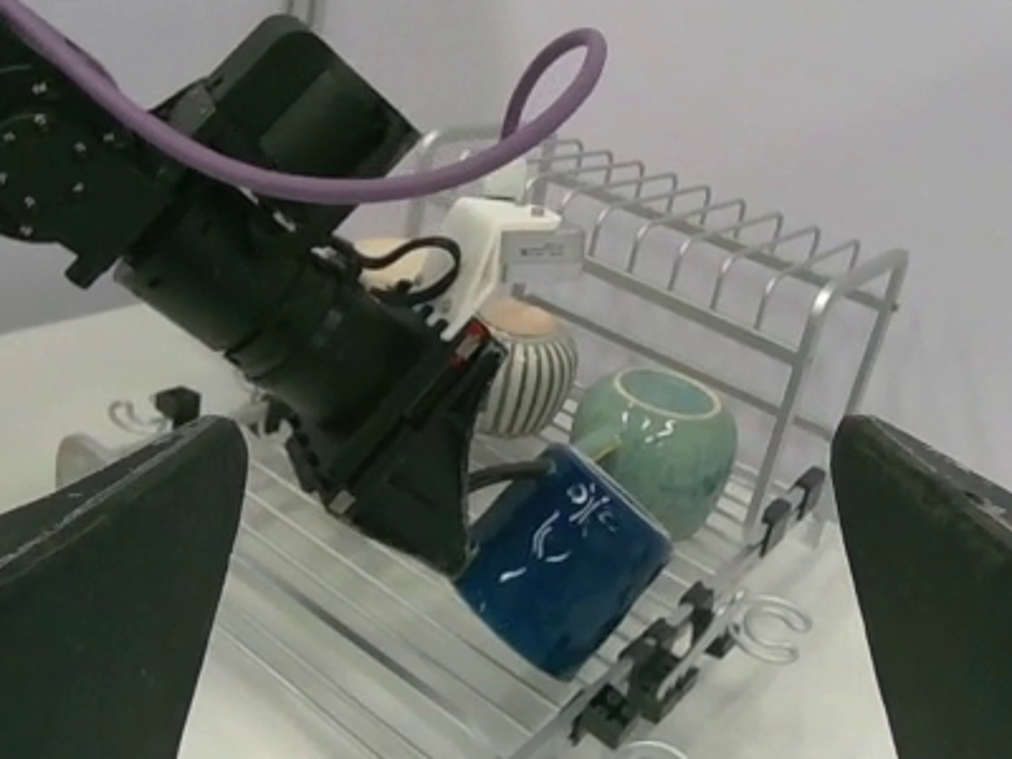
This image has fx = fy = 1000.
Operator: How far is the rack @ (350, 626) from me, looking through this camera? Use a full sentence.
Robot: The camera depth at the rack @ (350, 626) is 56.2 centimetres.
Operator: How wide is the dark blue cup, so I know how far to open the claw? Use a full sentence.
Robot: The dark blue cup has a width of 8.1 centimetres.
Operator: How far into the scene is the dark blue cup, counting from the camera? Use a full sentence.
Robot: In this image, the depth of the dark blue cup is roughly 45.7 centimetres.
